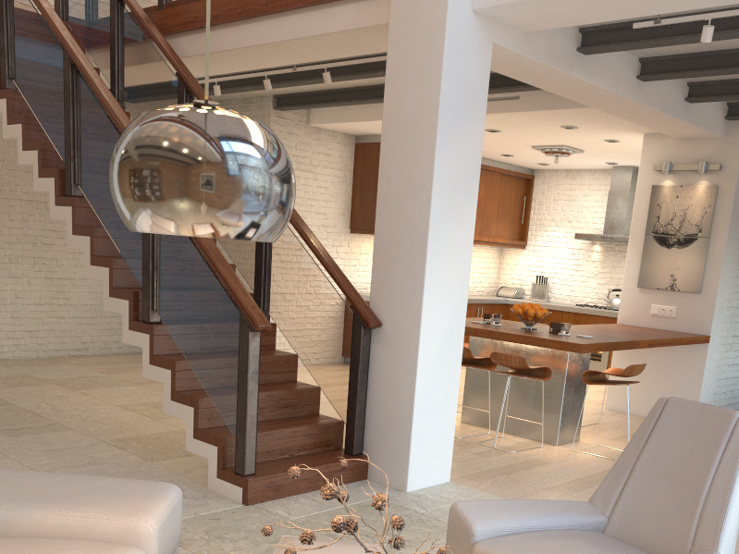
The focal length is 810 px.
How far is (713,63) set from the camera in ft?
20.2

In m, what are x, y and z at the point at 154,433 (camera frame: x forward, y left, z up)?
(6.08, 1.64, -1.18)

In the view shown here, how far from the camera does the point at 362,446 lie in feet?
17.2

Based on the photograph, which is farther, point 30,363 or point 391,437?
point 30,363

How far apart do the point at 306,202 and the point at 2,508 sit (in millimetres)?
7296

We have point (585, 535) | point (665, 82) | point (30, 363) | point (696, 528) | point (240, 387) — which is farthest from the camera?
point (30, 363)

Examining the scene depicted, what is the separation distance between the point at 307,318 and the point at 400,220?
3.25 ft

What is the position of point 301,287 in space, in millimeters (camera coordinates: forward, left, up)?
(5613, 466, -76)

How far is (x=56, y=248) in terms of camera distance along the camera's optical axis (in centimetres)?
937

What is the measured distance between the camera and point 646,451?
10.6 feet

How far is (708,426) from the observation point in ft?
10.1

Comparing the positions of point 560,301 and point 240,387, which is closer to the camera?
point 240,387

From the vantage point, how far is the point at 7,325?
8991 mm

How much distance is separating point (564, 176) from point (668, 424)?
9327 mm

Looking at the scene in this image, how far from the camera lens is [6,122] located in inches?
257

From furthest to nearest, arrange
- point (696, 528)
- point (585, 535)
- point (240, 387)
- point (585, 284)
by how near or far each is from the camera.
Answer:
point (585, 284)
point (240, 387)
point (585, 535)
point (696, 528)

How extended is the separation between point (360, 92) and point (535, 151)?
2.85 m

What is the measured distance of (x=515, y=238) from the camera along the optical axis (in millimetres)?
12459

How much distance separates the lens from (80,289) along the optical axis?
9579mm

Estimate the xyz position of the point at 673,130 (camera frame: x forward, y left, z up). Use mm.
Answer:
(7732, -2781, 1303)

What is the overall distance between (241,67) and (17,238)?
3.56 meters

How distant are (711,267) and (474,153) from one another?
3.86 meters

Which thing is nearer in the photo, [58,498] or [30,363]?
[58,498]
